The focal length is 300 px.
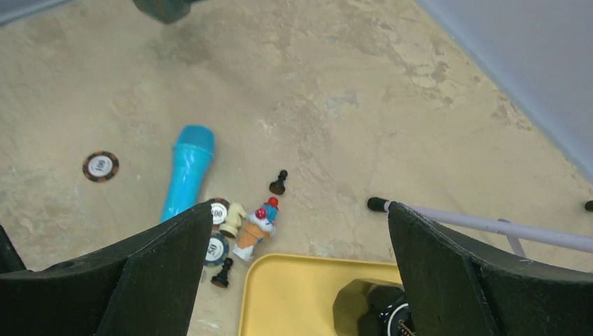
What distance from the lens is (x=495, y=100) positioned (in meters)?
0.517

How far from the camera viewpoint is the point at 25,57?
40.0cm

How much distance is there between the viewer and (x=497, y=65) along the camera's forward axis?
53.6 centimetres

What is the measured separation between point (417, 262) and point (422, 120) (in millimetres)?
410

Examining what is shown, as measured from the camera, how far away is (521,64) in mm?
510

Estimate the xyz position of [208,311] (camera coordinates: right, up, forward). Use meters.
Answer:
(-0.107, -0.157, 0.341)

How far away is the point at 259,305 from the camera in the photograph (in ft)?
1.146

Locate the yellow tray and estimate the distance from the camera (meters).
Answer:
(308, 294), 0.362 meters

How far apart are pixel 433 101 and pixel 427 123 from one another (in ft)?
0.145

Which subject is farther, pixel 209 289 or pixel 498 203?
pixel 498 203

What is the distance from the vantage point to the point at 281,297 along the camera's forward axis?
35.6 cm

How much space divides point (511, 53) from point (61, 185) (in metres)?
0.697

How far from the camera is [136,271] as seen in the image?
8.0 cm

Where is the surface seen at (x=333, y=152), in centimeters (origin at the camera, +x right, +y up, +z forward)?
(4.4, 2.7, 43.2)

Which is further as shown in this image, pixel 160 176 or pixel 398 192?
pixel 398 192

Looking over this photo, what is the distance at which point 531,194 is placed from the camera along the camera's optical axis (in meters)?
0.467

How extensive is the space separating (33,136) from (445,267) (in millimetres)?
471

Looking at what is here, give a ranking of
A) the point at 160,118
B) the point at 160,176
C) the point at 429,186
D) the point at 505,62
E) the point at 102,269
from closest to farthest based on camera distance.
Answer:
the point at 102,269
the point at 160,176
the point at 160,118
the point at 429,186
the point at 505,62
